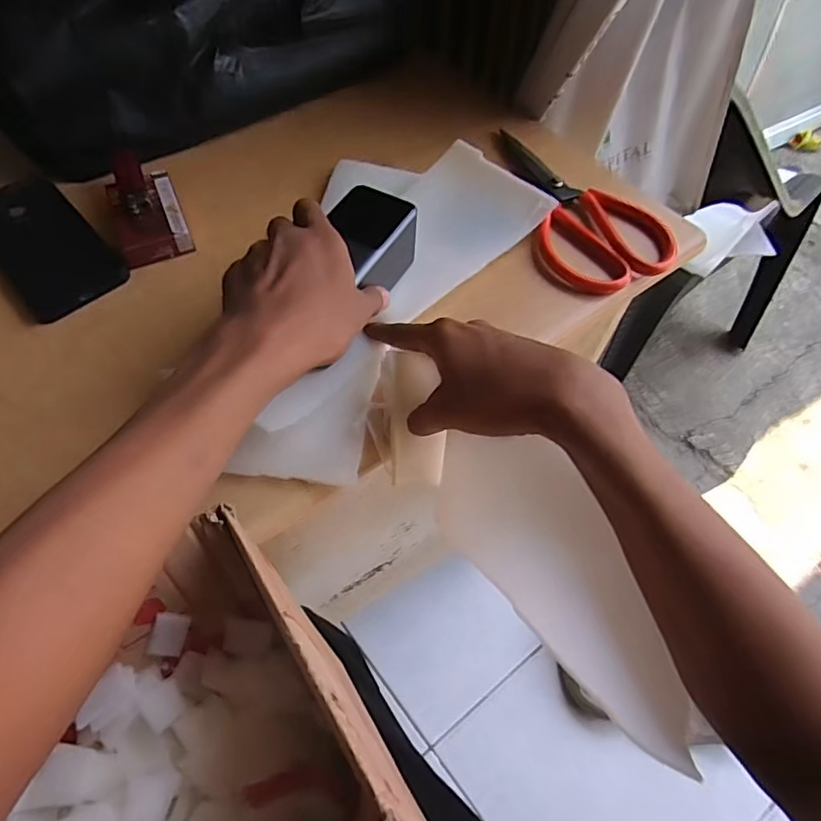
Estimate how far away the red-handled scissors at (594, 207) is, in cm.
45.6
